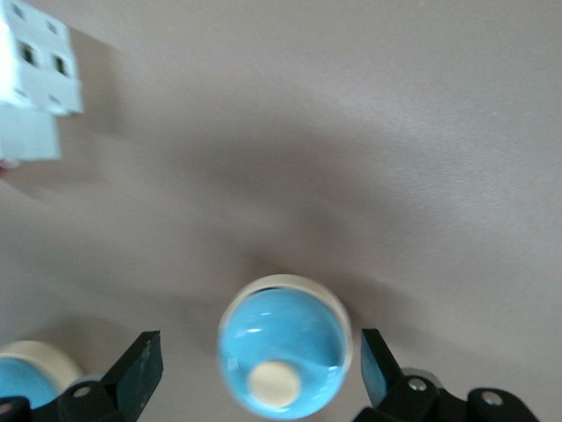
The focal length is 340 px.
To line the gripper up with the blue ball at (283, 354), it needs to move 0.011 m to the right.
